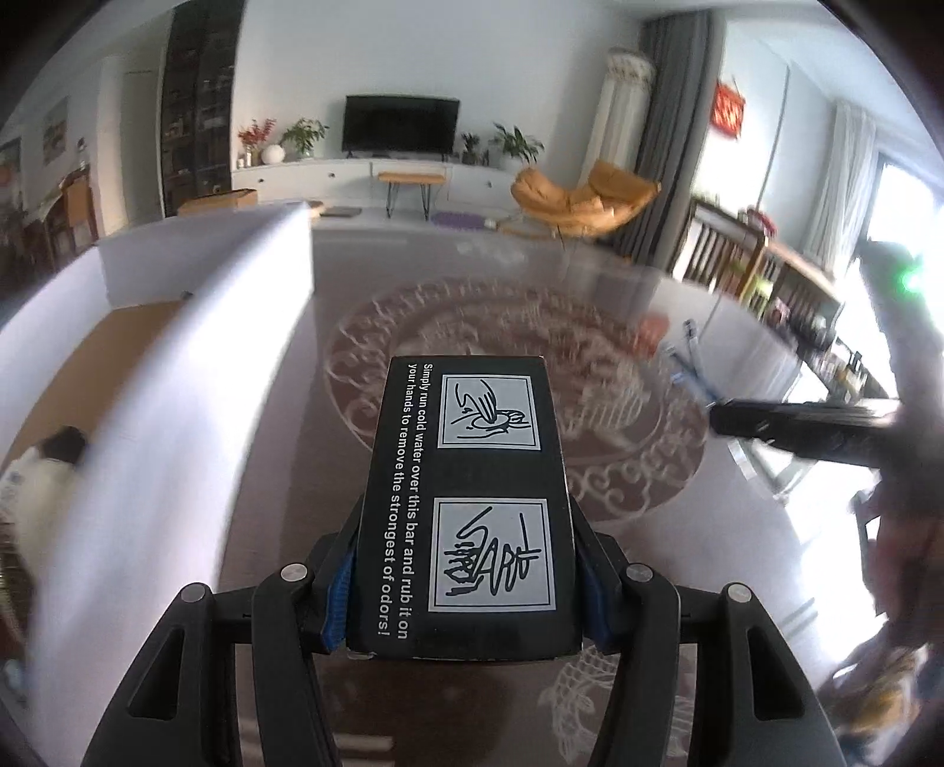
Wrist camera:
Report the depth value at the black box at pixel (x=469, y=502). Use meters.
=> 0.093
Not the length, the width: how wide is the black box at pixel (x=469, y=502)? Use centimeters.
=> 5.6
